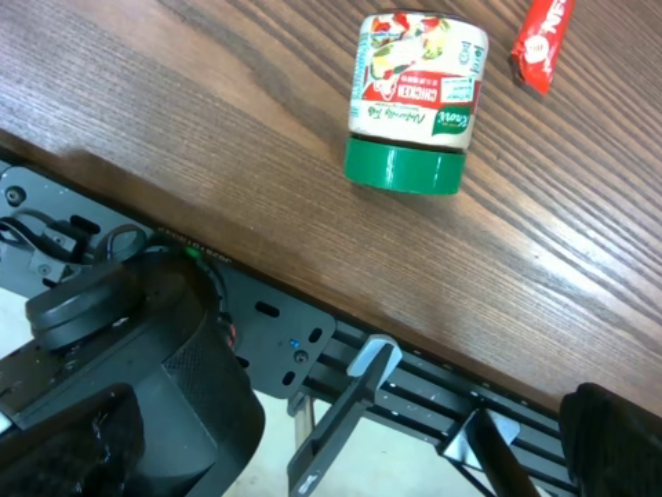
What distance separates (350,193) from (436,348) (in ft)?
0.442

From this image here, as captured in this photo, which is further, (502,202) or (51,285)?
(502,202)

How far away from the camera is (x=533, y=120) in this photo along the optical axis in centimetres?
28.4

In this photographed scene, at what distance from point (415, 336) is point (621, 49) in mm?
235

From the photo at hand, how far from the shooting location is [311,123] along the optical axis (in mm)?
273

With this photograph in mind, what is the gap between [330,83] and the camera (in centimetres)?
26.7

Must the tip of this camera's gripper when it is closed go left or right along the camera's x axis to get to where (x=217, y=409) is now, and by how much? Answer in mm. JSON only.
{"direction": "left", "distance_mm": 42}

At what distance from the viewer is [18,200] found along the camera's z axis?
24.5 centimetres

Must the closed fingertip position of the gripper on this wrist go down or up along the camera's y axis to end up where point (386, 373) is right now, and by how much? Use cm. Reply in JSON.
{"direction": "down", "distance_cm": 5.2}

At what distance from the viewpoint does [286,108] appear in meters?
0.269

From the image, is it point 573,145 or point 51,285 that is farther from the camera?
point 573,145

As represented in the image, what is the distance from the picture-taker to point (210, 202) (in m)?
0.282

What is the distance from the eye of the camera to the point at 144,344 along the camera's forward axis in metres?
0.138

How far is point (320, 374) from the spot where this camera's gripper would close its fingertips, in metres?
0.197

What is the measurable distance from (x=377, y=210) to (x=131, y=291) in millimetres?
174

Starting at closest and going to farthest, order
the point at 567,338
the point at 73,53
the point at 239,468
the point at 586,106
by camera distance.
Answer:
the point at 239,468 → the point at 73,53 → the point at 586,106 → the point at 567,338

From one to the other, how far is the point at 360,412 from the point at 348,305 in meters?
0.071

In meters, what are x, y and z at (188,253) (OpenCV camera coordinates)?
(-0.080, 0.003, 0.257)

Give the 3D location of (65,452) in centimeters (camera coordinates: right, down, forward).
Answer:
(-4.3, 3.3, 7.6)

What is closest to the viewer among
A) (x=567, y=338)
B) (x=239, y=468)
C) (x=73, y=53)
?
(x=239, y=468)

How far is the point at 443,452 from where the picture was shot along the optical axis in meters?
0.332

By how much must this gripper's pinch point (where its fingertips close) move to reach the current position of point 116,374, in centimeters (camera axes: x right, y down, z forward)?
(-6.6, 0.2, 3.6)

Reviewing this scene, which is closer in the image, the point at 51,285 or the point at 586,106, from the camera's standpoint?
the point at 51,285

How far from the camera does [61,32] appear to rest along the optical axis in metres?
0.248

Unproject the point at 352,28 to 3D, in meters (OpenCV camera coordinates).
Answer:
(0.013, -0.128, 0.259)

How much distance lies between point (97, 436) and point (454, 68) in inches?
7.81

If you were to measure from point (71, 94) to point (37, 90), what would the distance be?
0.055 feet
